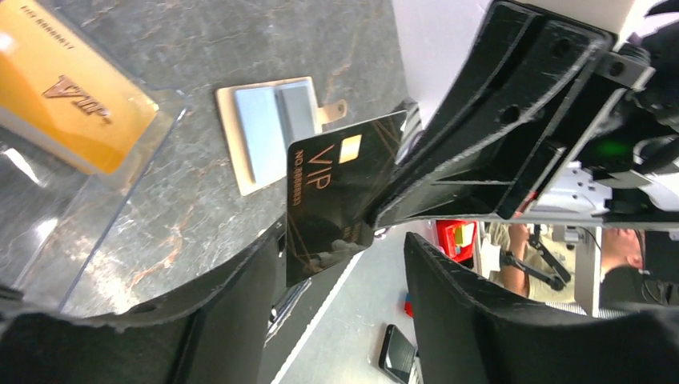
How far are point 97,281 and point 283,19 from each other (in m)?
0.32

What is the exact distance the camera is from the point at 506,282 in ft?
5.05

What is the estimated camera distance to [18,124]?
17.6cm

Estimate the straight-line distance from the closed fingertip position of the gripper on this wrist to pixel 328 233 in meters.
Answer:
0.009

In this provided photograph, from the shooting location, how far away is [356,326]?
1.830 ft

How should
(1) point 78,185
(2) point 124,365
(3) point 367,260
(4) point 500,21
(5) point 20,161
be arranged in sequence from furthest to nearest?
(3) point 367,260
(1) point 78,185
(5) point 20,161
(4) point 500,21
(2) point 124,365

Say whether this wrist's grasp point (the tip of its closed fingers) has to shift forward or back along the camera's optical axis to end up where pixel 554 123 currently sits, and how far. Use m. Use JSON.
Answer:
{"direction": "forward", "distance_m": 0.019}

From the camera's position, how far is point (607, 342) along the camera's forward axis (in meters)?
0.04

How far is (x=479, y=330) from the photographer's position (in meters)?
0.07

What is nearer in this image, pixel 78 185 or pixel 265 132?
pixel 78 185

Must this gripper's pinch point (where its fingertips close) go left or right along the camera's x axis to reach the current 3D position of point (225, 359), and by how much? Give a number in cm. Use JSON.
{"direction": "left", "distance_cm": 2.5}

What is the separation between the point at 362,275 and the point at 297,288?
0.17m

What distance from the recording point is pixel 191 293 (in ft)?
0.27

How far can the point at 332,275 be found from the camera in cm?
48.9

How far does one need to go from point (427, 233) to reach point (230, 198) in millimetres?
632

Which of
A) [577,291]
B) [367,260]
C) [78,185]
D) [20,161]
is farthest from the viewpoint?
[577,291]

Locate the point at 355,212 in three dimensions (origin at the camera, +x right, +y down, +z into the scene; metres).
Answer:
(0.004, 0.008, 0.159)

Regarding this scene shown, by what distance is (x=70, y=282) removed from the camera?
0.729 feet

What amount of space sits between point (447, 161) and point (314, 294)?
33.5cm

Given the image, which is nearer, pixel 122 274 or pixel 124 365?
pixel 124 365

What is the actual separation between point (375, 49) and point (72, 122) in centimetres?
51.7

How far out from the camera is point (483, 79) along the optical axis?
0.548 ft

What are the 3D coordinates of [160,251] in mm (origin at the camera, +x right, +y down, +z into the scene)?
(-147, 46, 275)

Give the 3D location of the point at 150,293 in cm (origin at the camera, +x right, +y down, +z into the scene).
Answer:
(-15.2, 7.7, 26.7)

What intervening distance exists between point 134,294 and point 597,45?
31.7cm

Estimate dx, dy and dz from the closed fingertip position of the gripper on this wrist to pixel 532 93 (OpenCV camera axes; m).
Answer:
(0.085, -0.063, 0.004)

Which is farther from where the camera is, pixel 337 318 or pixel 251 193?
pixel 337 318
